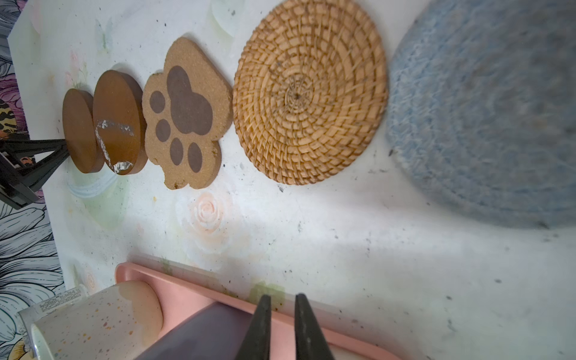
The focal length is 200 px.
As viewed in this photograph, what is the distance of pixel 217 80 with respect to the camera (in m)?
0.159

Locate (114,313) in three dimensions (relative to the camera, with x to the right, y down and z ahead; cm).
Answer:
(-18.6, 12.7, 22.2)

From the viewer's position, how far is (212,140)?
0.171 metres

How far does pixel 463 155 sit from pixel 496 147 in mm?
11

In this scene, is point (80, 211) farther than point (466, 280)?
Yes

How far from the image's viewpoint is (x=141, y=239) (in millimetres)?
269

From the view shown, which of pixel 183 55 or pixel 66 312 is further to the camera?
pixel 66 312

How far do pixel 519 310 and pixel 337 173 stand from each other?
0.351 feet

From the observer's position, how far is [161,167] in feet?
0.730

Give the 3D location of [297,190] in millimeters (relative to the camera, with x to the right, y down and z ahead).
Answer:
(11, 0, 146)

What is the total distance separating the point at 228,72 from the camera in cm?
15.9

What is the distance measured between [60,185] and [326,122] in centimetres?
53.0

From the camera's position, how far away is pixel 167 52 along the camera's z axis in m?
0.183

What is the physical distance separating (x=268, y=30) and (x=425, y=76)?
0.322ft

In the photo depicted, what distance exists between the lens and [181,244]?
226 millimetres

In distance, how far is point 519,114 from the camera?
0.083m

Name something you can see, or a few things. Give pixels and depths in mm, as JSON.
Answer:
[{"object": "fuzzy grey-blue woven round", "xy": [486, 118], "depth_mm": 88}]

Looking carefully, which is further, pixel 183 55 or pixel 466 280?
pixel 183 55
